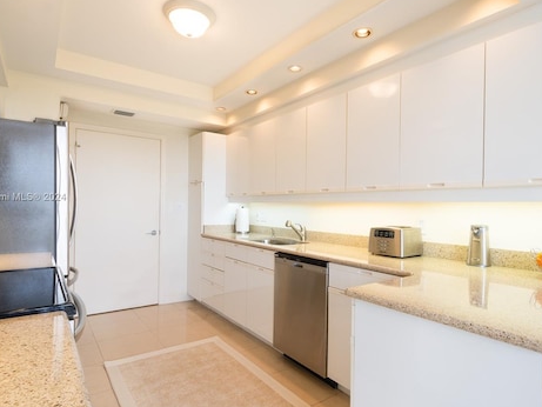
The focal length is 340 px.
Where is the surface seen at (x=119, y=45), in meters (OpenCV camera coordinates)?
(-1.26, -1.32, 2.88)

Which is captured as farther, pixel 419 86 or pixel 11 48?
pixel 11 48

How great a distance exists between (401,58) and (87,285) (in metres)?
3.94

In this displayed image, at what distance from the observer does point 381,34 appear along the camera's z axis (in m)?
2.22

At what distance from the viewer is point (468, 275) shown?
1756 mm

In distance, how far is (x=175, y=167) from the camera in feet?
15.0

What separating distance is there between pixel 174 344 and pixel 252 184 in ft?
5.90

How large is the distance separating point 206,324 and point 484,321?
316 centimetres

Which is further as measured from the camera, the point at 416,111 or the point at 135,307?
the point at 135,307

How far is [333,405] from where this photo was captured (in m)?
2.24

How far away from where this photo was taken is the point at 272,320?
118 inches

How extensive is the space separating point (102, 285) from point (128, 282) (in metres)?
0.28

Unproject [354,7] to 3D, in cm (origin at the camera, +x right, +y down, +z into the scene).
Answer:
(53, -122, 205)

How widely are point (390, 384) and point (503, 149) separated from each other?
4.31ft

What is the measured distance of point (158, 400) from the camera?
2.33 meters

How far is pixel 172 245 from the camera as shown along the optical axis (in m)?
4.54

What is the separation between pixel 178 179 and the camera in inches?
180

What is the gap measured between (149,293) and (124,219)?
3.25ft

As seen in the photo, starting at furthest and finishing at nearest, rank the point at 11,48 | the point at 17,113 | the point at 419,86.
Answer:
the point at 17,113, the point at 11,48, the point at 419,86

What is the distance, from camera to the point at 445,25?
1.92 meters

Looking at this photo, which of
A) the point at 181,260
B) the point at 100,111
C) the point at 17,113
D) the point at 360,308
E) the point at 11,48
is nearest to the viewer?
the point at 360,308

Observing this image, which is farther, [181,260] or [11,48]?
[181,260]

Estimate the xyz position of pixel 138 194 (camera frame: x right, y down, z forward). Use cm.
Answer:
(-164, -11, 429)
